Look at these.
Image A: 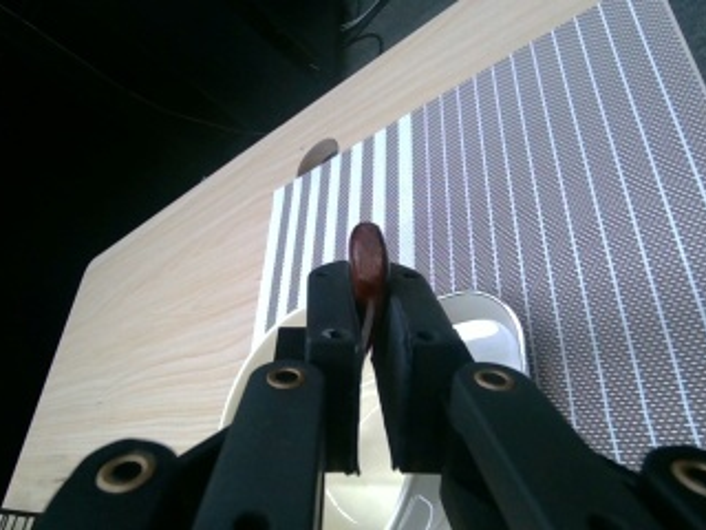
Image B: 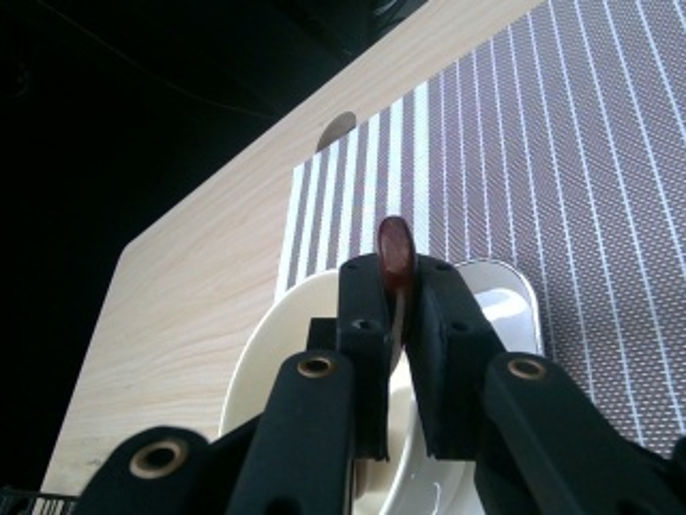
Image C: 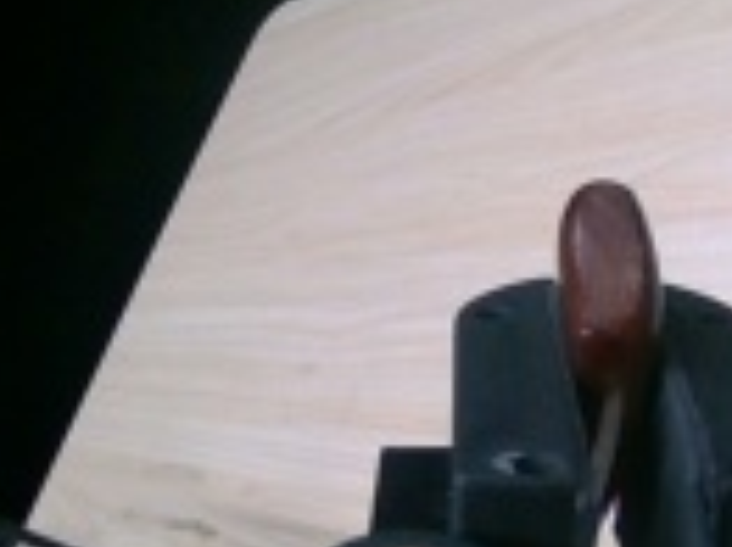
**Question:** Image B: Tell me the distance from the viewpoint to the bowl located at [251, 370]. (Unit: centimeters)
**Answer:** 23.3

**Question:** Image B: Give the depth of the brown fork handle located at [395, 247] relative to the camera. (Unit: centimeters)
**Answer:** 9.8

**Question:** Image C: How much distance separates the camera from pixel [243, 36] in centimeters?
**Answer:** 148.7

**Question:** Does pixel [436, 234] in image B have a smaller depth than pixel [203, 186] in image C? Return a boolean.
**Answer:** true

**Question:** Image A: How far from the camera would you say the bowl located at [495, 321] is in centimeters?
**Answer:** 23.8

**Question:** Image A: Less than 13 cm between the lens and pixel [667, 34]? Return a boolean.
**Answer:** false

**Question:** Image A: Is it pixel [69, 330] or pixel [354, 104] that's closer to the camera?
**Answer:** pixel [354, 104]

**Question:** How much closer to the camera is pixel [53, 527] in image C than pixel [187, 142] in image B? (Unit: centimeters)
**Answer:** 92.3

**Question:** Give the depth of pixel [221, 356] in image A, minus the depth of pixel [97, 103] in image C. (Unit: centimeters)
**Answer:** -97.8

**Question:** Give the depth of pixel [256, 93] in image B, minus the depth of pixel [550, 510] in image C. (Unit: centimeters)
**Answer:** 153.1

